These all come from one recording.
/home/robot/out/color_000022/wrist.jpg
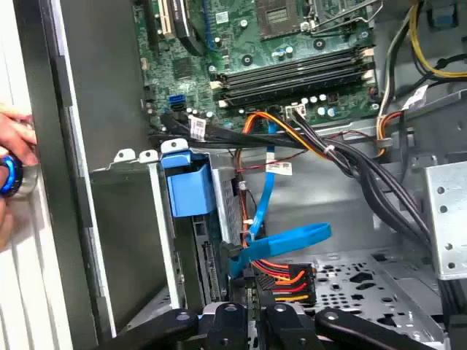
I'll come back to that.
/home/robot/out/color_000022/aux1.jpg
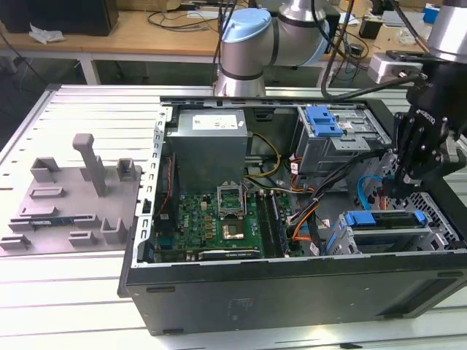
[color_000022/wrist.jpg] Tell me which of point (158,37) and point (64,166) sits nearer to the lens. point (64,166)
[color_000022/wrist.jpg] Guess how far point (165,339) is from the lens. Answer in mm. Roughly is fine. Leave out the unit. 97
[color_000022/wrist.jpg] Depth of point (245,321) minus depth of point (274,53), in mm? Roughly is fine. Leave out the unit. -199
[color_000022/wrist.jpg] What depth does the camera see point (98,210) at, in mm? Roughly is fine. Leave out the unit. 207
